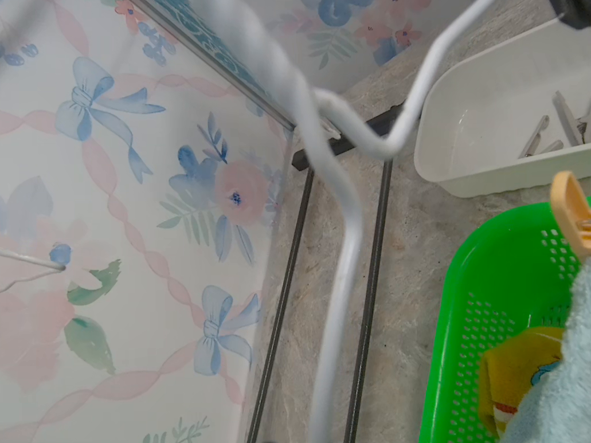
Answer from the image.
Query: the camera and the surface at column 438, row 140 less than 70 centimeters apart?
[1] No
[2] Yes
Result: 2
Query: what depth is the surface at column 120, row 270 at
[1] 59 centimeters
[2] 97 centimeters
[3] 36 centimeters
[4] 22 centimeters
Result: 1
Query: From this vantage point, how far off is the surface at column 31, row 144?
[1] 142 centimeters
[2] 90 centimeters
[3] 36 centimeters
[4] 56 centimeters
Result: 4
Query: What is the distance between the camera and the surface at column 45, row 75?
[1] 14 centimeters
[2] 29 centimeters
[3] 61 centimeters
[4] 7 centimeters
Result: 3
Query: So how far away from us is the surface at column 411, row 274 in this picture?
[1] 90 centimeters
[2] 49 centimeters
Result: 2
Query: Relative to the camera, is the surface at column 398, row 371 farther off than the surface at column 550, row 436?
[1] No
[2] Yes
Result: 2
